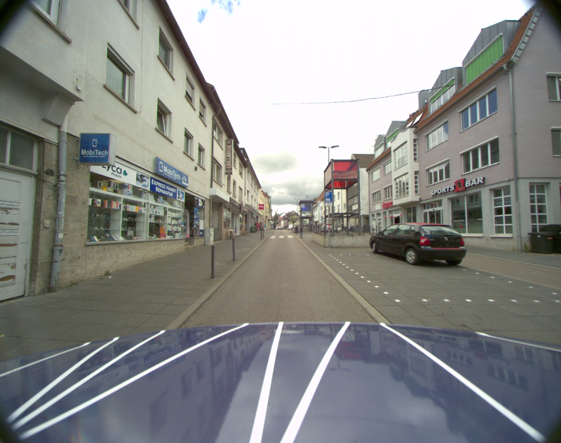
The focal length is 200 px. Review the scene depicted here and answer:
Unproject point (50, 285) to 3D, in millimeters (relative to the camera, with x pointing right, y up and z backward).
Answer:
(-4568, -1225, -3900)

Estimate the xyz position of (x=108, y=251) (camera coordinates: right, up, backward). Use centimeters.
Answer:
(-468, -75, -532)

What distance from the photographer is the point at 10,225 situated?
3509 mm

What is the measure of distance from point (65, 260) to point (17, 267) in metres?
0.68

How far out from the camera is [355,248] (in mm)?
11391

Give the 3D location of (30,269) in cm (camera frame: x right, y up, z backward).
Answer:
(-470, -85, -369)

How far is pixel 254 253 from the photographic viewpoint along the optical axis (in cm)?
1104

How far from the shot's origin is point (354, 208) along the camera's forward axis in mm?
34081

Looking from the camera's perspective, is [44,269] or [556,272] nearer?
[44,269]

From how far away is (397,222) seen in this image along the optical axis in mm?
24475

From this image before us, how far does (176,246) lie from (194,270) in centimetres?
262

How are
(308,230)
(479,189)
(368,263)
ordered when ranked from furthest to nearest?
(308,230) > (479,189) > (368,263)

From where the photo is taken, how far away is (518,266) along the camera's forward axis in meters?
7.55

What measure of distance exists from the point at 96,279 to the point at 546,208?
1960cm

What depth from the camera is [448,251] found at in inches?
243

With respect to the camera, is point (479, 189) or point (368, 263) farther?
point (479, 189)

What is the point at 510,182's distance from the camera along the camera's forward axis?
10.7 meters

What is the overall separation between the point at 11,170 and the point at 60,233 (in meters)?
1.38

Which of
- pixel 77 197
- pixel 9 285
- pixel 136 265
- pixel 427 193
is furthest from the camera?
pixel 427 193

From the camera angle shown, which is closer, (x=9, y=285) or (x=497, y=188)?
(x=9, y=285)

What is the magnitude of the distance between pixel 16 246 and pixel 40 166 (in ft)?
5.12

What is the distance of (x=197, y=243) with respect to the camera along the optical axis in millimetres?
10917

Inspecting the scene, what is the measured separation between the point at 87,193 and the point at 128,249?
1928 millimetres
